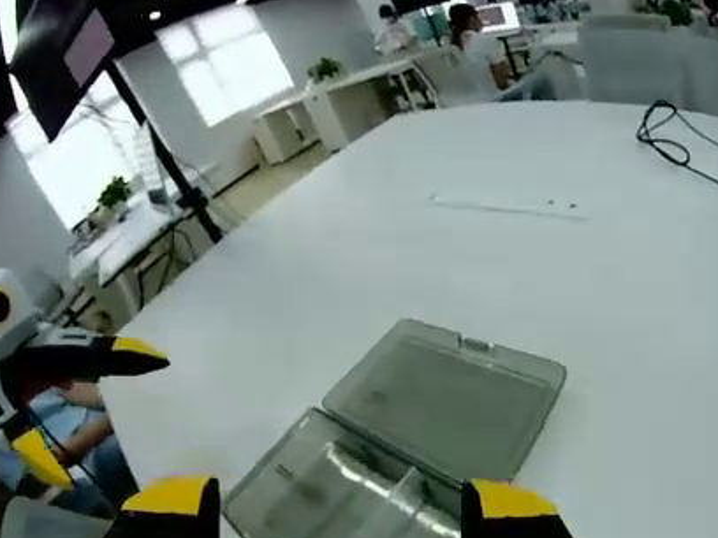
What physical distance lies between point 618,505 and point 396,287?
1.098ft

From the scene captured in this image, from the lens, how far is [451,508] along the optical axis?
0.208 m

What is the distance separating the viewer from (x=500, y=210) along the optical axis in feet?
1.644

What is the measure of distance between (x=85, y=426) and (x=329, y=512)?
902 mm

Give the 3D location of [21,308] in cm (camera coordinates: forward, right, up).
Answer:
(20.1, -26.1, -2.0)

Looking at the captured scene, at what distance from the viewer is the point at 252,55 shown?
4.791m

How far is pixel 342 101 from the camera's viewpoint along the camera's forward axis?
145.79 inches

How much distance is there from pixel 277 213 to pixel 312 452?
0.648 metres

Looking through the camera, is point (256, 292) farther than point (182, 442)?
Yes

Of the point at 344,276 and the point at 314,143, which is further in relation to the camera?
the point at 314,143

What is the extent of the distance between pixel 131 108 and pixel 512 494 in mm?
1105

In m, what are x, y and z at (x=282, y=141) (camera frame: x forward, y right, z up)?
(4.690, -0.989, 1.718)

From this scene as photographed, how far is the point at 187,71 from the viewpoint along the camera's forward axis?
4.277 m

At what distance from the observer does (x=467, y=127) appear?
87.6 centimetres

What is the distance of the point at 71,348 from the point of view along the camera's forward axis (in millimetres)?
222

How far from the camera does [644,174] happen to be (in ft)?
1.458

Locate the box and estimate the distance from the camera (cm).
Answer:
(307, 494), 25.8 cm

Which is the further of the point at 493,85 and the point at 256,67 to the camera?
the point at 256,67
